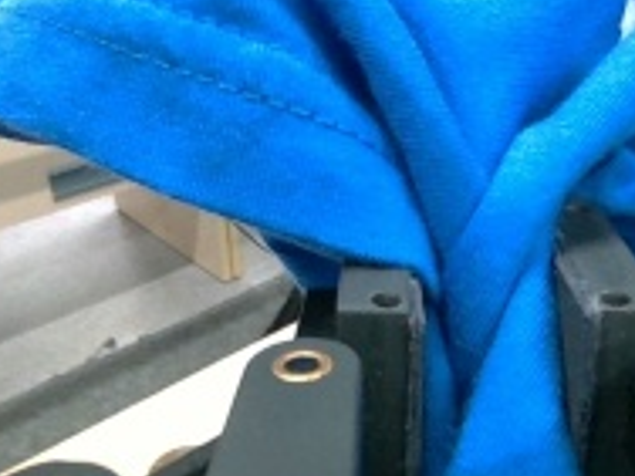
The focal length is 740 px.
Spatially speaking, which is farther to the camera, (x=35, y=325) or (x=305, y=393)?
(x=35, y=325)

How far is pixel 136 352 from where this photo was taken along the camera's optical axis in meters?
1.66

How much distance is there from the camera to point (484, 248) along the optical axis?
90 millimetres

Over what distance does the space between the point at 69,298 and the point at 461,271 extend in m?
1.86

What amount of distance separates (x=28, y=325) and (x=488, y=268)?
1798 millimetres

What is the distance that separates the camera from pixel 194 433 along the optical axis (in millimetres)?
552

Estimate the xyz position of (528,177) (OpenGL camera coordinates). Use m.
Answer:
(0.026, 0.007, -0.088)

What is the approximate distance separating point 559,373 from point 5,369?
66.67 inches

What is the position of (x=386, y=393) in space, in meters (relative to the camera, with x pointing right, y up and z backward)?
(0.008, -0.018, -0.084)

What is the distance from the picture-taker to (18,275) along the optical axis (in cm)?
193.5

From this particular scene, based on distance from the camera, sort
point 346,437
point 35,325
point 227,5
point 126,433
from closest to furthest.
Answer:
1. point 346,437
2. point 227,5
3. point 126,433
4. point 35,325

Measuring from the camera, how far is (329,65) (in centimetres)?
9.1

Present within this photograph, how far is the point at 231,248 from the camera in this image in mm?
1800

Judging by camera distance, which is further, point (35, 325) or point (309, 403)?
point (35, 325)

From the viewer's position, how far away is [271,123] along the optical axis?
0.295 ft

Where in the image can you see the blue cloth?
(440, 109)

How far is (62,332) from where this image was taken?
5.666ft

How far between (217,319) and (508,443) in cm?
169.7
